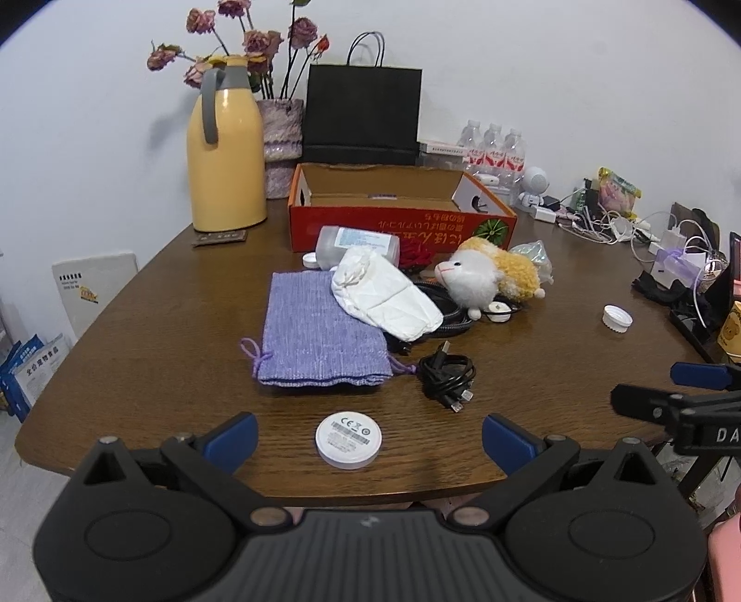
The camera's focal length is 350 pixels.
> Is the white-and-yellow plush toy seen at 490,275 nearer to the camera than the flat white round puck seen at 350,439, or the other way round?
flat white round puck
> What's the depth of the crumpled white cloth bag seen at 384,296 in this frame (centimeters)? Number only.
29.5
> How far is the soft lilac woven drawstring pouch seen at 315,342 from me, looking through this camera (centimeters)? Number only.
24.3
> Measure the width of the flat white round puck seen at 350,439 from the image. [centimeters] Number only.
4.1
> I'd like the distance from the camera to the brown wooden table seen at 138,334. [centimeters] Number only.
28.8
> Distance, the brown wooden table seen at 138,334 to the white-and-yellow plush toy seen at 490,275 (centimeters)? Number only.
35.0
